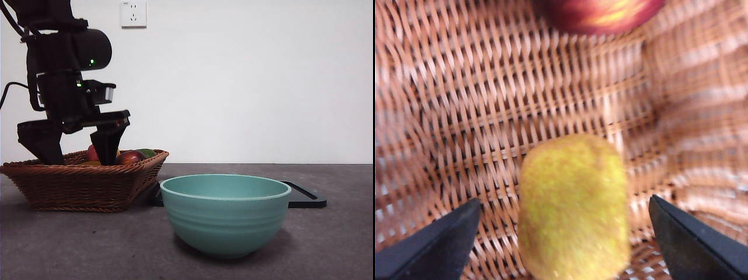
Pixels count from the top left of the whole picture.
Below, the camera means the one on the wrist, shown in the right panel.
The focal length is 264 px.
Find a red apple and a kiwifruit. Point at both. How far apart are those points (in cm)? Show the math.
Red apple: at (599, 12), depth ≈ 11.0 cm
Kiwifruit: at (573, 204), depth ≈ 10.5 cm
Offset in the image plane ≈ 7.9 cm
Depth offset = 11.0 - 10.5 = 0.5 cm
Total distance = sqrt(offset in the image plane^2 + depth offset^2) = sqrt(7.9^2 + 0.5^2) = 7.9 cm
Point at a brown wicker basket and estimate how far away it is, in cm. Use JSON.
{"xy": [462, 87], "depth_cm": 14.6}
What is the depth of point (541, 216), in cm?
10.8
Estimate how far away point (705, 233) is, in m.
0.087
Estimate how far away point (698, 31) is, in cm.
12.3
